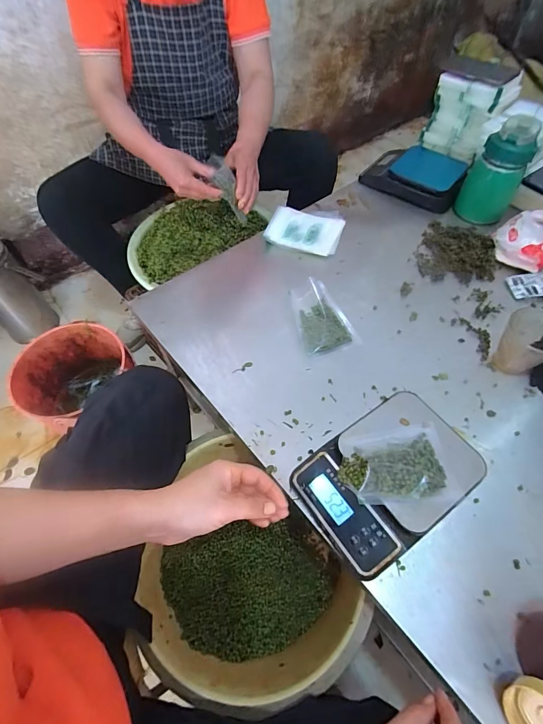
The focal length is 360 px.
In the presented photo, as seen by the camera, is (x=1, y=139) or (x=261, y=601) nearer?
(x=261, y=601)

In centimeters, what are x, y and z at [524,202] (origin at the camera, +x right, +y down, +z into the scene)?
(56.3, -35.6, 79.7)

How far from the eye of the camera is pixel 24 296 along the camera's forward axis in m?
1.037

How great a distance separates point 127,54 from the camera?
73.5cm

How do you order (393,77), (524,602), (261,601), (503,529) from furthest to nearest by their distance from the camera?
(393,77), (261,601), (503,529), (524,602)

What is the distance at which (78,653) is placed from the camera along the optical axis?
0.347 metres

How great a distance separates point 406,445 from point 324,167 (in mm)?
999

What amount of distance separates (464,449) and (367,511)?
0.152 m

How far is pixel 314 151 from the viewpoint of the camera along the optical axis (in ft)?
3.560

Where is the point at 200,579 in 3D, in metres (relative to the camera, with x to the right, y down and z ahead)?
(-0.115, 0.354, 0.581)

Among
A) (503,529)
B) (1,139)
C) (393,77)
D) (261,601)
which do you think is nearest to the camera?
(503,529)

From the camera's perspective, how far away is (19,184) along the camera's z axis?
1025 mm

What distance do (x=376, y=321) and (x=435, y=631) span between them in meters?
0.452

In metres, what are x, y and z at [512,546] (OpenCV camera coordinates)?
(0.302, 0.232, 0.449)

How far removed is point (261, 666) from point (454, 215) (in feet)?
3.102

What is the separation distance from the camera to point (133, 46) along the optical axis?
0.761 m

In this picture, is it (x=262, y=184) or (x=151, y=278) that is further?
(x=262, y=184)

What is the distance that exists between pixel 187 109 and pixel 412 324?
0.754 metres

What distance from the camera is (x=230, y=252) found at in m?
0.748

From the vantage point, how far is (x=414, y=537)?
426 mm

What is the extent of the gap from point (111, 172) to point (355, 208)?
59.1cm

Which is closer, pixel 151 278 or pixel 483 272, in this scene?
pixel 483 272

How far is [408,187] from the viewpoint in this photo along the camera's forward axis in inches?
33.27
